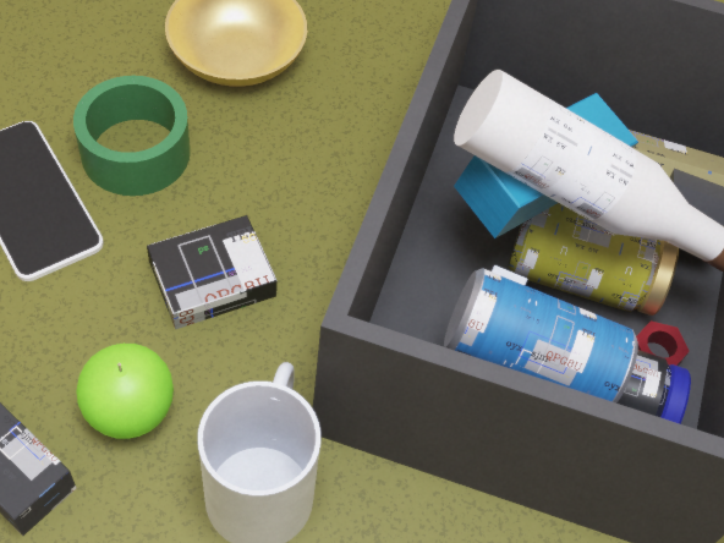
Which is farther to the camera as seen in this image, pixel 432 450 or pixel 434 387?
pixel 432 450

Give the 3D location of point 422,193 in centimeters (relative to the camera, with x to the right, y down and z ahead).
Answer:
(5.4, -6.9, 95.7)

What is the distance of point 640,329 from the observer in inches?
35.46

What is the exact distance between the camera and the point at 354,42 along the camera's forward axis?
41.45 inches

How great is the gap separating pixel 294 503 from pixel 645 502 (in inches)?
9.49

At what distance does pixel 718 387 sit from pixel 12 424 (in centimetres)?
53.0

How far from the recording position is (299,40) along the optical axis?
1011mm

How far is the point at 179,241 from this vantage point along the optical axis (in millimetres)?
882

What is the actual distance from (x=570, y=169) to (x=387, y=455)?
255 mm

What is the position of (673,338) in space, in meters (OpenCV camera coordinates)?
(0.253, 0.054, 0.876)

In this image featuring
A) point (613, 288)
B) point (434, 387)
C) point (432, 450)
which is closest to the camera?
point (434, 387)

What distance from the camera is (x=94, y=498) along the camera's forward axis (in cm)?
78.9

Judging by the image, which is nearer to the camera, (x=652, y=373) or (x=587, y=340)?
(x=587, y=340)

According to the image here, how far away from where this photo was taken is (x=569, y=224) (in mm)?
867

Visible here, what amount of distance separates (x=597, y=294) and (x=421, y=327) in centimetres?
14.5

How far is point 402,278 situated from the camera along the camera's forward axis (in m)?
0.91

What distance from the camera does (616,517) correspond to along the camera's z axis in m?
0.78
